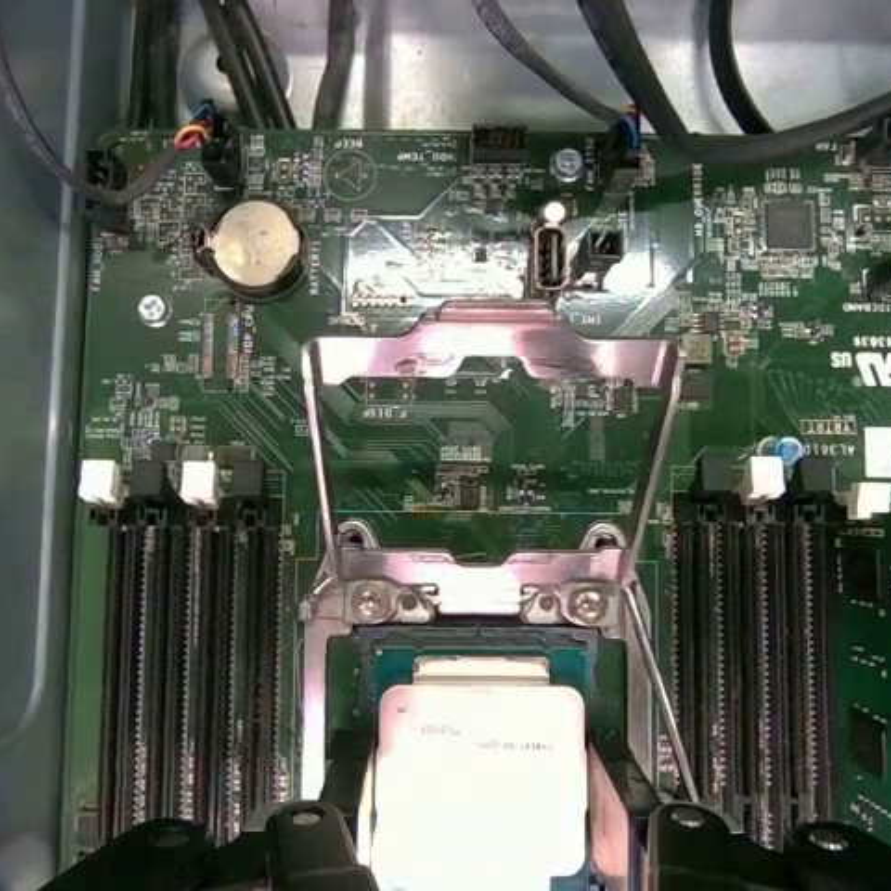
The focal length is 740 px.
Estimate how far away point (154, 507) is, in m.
0.151
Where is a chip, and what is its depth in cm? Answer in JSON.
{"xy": [786, 218], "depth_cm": 16.9}
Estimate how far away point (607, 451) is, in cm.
16.5
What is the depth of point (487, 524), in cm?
16.4
